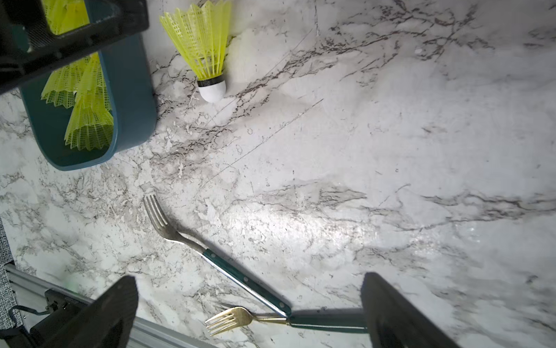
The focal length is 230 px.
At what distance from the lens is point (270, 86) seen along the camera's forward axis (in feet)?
0.71

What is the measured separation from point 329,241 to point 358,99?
125 millimetres

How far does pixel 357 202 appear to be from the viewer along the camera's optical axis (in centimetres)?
22.0

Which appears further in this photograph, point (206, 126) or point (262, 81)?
point (206, 126)

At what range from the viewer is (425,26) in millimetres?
174

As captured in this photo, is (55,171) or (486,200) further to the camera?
(55,171)

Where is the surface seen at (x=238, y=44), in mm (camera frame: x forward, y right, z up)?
(214, -38, 116)

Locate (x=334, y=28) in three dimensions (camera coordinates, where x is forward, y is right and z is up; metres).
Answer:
(0.189, 0.044, 0.110)

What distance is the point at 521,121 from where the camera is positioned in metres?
0.17

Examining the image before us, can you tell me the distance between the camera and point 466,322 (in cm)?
21.9

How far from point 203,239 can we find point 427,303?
0.759ft

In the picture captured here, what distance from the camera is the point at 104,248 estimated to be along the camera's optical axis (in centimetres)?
36.8

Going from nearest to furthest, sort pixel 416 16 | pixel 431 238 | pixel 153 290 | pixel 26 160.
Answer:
pixel 416 16, pixel 431 238, pixel 153 290, pixel 26 160

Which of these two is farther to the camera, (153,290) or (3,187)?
(3,187)

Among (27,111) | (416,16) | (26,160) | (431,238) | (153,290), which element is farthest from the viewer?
(26,160)

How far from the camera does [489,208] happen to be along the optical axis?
0.19 metres

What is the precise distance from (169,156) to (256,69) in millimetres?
149

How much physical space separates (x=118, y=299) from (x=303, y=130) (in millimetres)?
178

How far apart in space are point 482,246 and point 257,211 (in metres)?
0.18

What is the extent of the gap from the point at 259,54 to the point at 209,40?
48 millimetres

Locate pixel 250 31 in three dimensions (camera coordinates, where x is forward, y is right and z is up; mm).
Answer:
(208, -26, 124)

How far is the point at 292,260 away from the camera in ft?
0.84

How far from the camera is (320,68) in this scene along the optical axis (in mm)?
200
